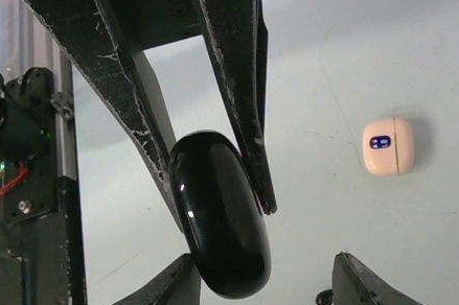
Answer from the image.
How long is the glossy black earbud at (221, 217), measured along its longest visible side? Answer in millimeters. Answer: 51
